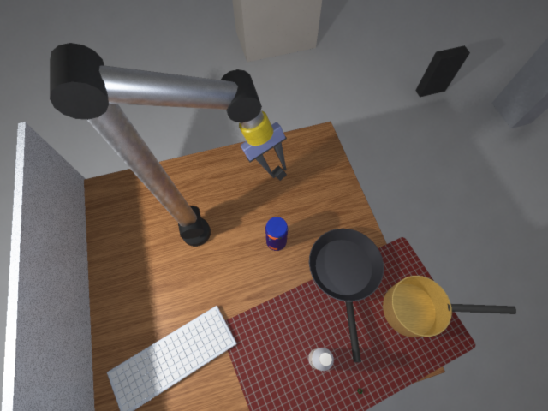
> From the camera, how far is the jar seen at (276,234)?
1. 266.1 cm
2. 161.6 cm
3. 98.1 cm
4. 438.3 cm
3
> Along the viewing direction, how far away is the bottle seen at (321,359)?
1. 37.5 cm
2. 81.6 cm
2
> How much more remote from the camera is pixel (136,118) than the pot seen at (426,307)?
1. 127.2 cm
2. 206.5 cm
1
